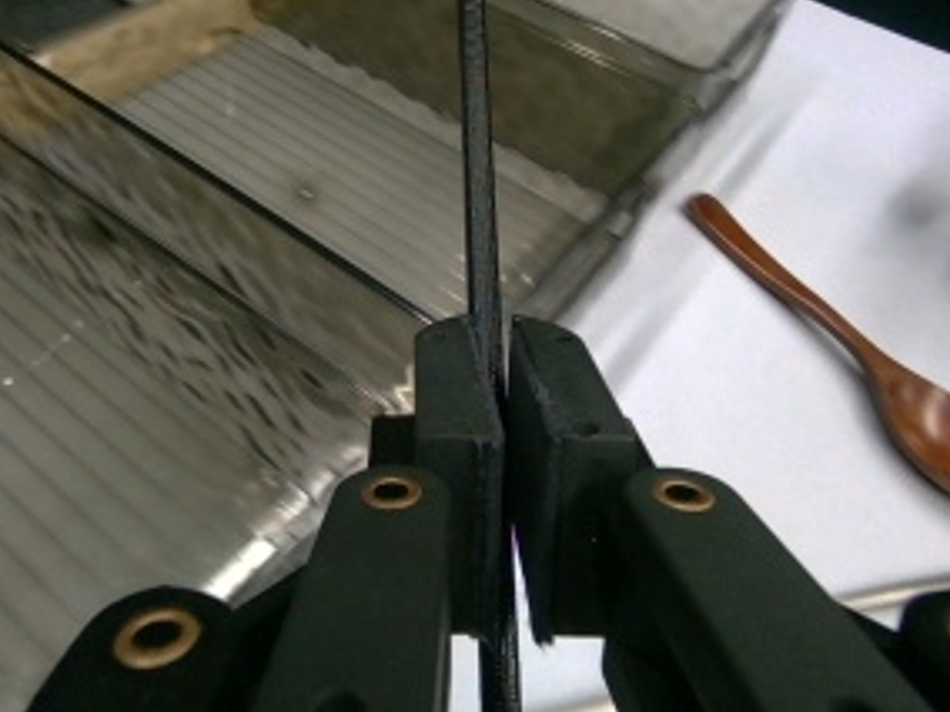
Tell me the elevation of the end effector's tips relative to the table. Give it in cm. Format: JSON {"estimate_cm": 12.7}
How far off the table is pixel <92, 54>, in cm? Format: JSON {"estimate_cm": 2.1}
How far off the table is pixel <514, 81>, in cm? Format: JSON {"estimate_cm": 4.3}
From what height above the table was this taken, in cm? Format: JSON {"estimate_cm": 21.7}
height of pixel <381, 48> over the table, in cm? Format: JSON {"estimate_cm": 2.7}
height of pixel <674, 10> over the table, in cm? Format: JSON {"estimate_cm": 2.5}
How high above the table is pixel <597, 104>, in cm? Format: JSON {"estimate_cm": 5.1}
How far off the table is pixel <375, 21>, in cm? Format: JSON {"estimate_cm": 3.9}
